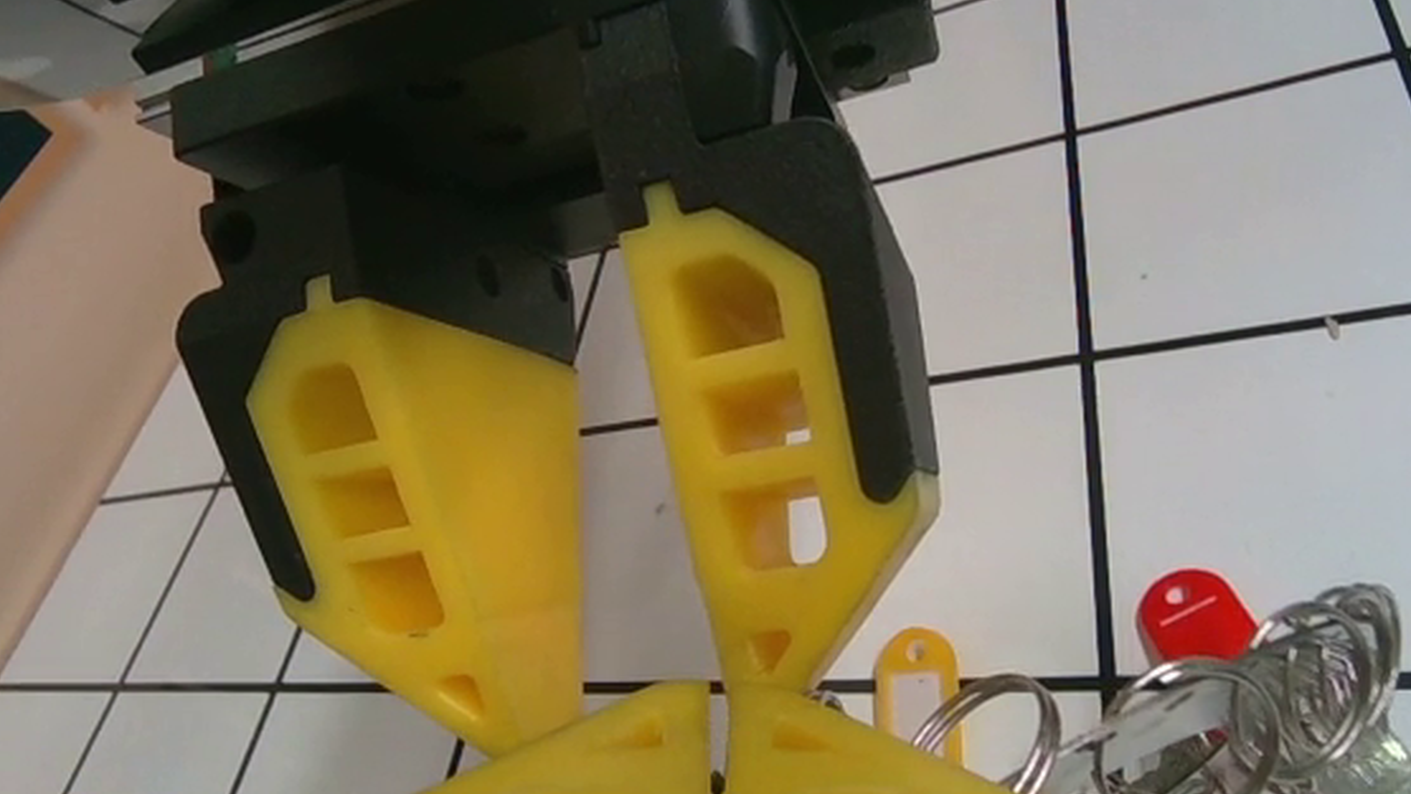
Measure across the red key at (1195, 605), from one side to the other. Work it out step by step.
Physical size: about 2.1 cm
Edges: (1194, 568), (1197, 655)
Size in the image = sqrt((1197 - 1194)^2 + (655 - 568)^2) = 87 px
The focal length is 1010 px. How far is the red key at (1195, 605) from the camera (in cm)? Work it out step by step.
Distance = focal length * physical size / size in the image = 1010 * 2.1 / 87 = 24.4 cm
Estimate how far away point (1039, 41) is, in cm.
39.5
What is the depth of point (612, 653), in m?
0.32
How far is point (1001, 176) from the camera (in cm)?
36.1
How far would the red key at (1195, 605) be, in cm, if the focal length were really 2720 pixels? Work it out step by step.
Distance = focal length * physical size / size in the image = 2720 * 2.1 / 87 = 65.7 cm
